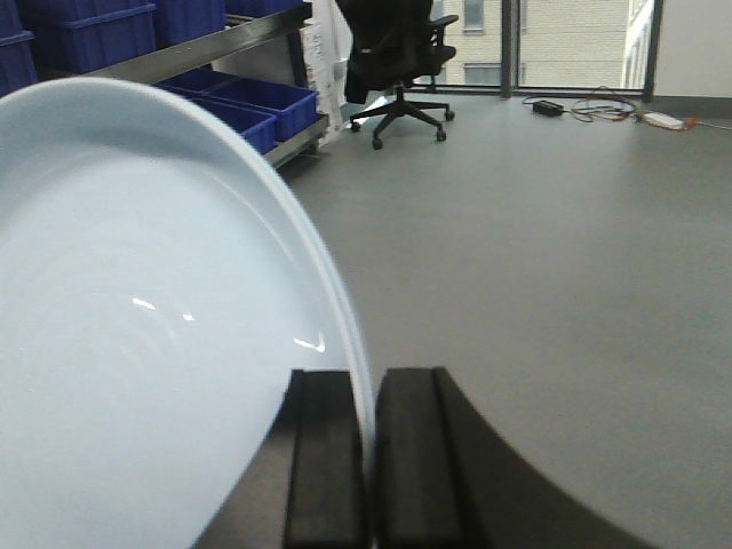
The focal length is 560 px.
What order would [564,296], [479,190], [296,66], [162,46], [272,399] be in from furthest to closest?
1. [296,66]
2. [479,190]
3. [162,46]
4. [564,296]
5. [272,399]

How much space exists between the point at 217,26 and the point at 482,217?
1.268m

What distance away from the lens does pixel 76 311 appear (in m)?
0.160

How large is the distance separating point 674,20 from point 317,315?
135.39 inches

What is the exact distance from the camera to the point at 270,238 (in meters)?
0.146

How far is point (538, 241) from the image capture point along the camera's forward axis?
81.14 inches

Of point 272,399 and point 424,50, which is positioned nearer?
point 272,399

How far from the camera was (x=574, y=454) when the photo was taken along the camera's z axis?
1260 mm

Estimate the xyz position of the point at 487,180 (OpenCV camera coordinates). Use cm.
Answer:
(56.0, -34.6, 259.3)

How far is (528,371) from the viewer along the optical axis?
149.7 centimetres

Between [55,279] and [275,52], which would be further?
[275,52]

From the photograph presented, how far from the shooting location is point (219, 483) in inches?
5.80

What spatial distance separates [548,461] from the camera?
4.113 ft

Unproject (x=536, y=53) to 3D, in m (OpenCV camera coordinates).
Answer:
(1.064, -1.256, 3.543)

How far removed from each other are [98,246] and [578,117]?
3349 millimetres

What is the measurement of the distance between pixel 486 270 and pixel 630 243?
51.4cm

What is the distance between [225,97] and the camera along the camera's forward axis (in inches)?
114.05

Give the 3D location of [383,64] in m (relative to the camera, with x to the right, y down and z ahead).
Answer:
(0.098, -0.997, 2.969)

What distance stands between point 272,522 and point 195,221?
3.76 inches

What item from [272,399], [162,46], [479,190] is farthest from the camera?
[479,190]

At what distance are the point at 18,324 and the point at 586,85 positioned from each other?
3.770 metres

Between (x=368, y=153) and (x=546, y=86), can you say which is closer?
(x=368, y=153)

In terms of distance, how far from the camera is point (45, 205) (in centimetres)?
16.3
